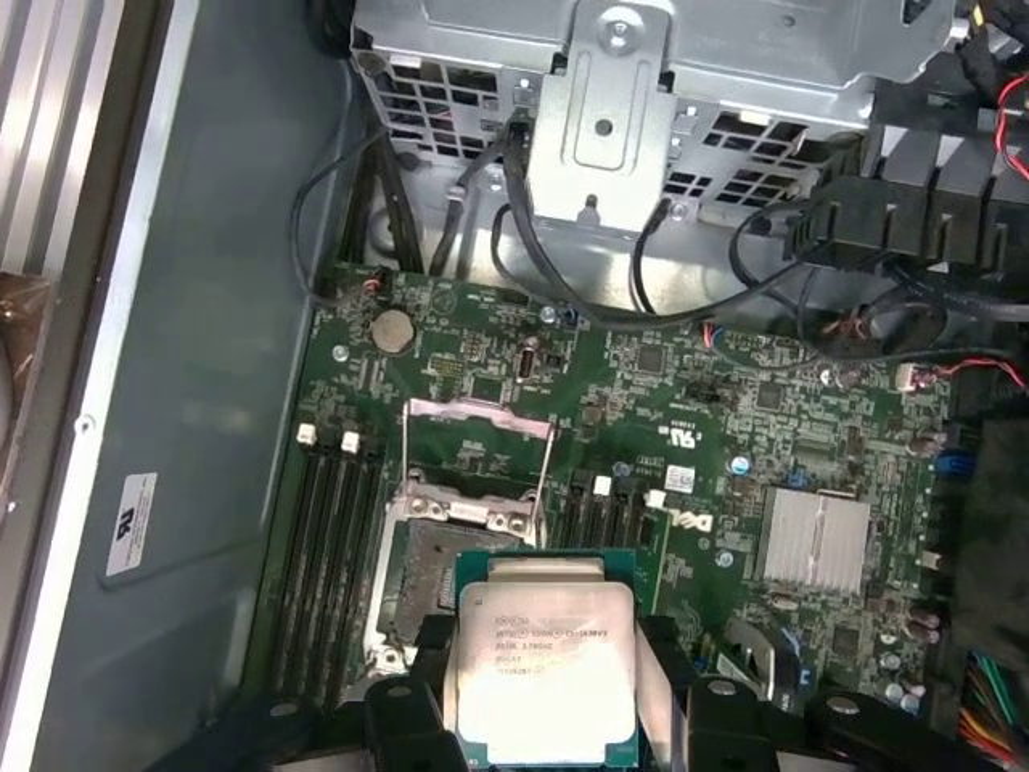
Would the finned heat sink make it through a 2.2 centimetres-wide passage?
no
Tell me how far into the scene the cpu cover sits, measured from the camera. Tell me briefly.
The cpu cover sits about 30.2 centimetres away.
